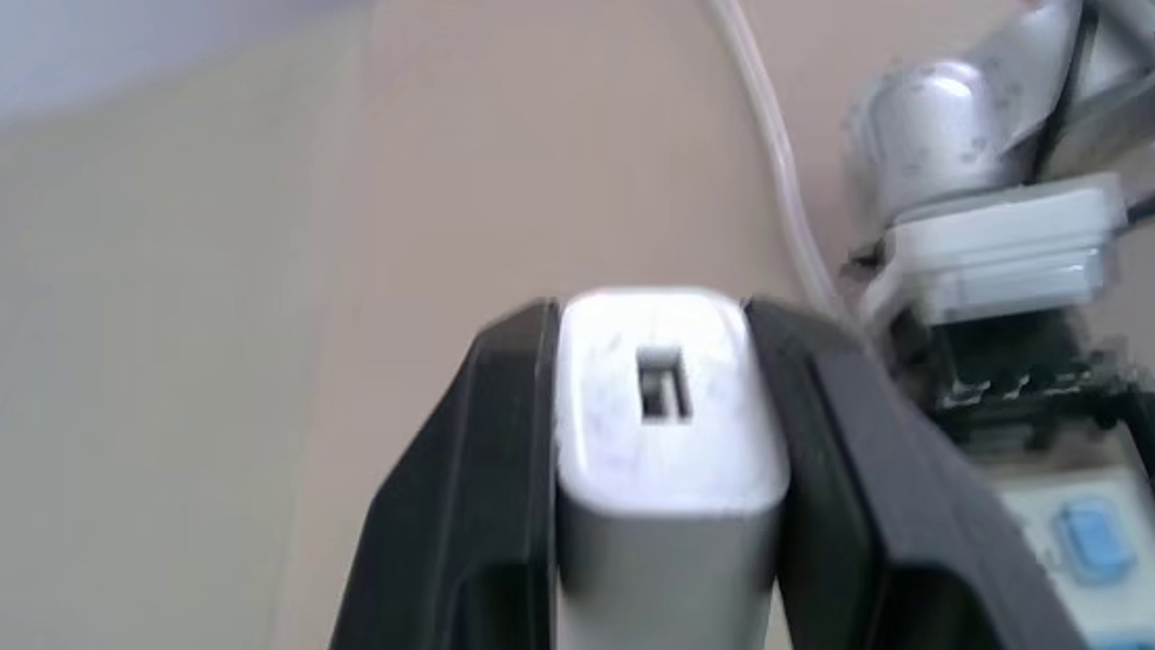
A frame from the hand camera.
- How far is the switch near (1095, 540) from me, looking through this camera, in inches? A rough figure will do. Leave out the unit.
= 9
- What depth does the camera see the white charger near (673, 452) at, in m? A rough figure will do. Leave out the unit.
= 0.07
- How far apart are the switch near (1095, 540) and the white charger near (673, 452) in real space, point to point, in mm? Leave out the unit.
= 206
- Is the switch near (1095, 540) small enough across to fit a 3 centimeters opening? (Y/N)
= Y
